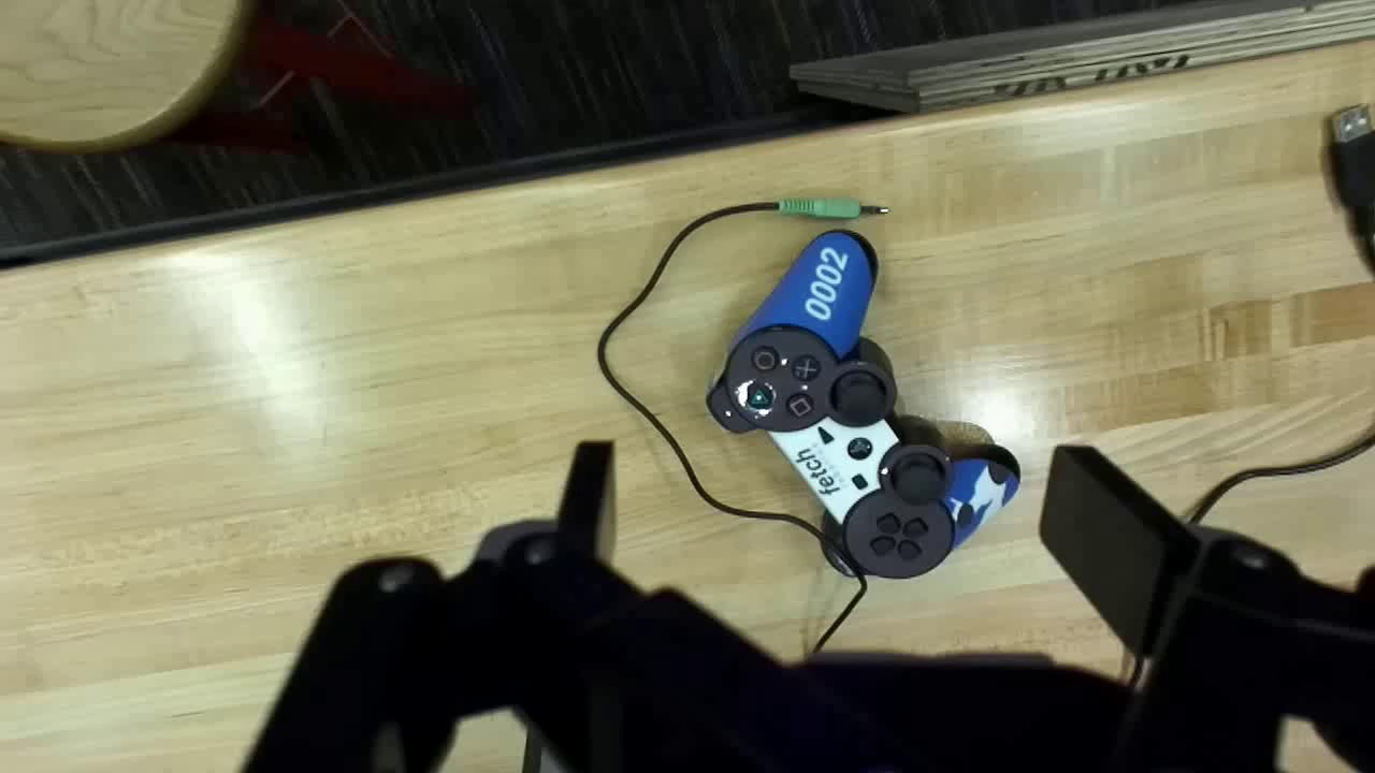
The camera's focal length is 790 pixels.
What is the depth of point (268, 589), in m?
0.397
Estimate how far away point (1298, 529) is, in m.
0.398
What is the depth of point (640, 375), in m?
0.367
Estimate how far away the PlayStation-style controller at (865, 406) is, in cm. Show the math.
True size ≈ 13.9 cm
Edges: (764, 302), (979, 524)
Size in pixels = √((979 − 764)² + (524 − 302)²) = 309 px
Distance = focal length × true size / size in pixels = 790 × 13.9 / 309 = 35.5 cm
